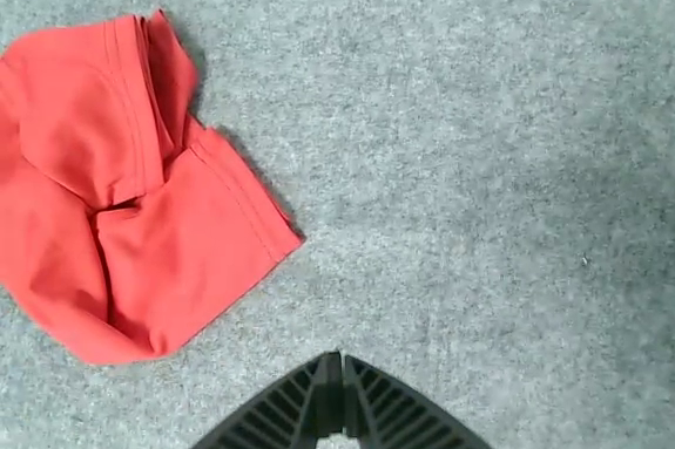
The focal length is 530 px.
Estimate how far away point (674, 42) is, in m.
0.280
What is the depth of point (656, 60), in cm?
28.1
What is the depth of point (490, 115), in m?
0.295
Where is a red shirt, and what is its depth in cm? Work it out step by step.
Position in the image: (130, 194)
Edge pixels: (16, 41), (195, 334)
Apparent span = sqrt((195 - 16)^2 + (334 - 41)^2) = 343 px
Physical span ≈ 19.7 cm
Depth = focal length * physical span / apparent span = 530 * 19.7 / 343 = 30.4 cm
